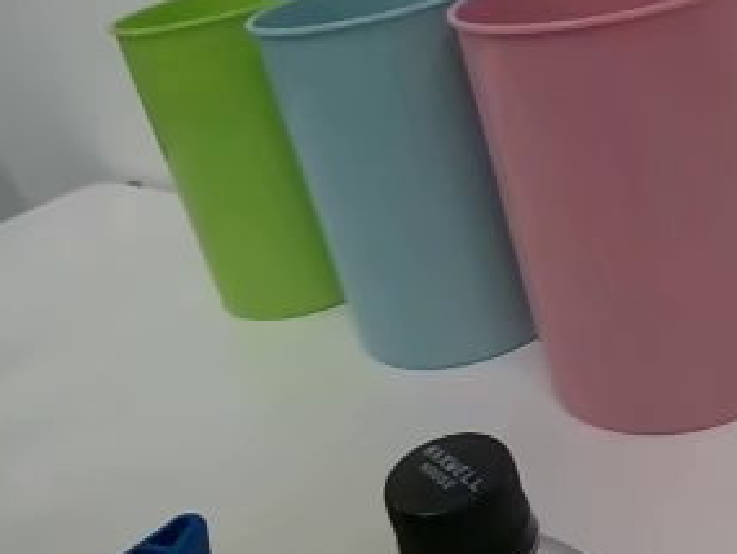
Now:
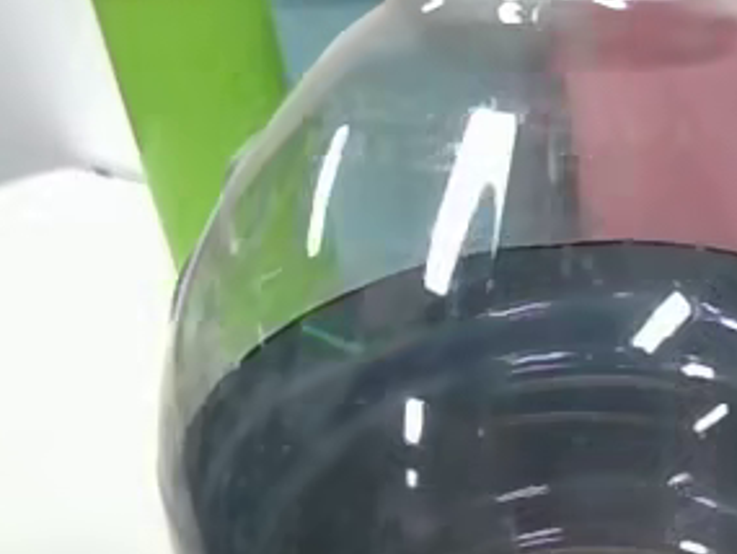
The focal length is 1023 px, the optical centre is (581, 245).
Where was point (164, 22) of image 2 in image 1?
[177, 59]
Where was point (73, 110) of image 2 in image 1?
[104, 131]
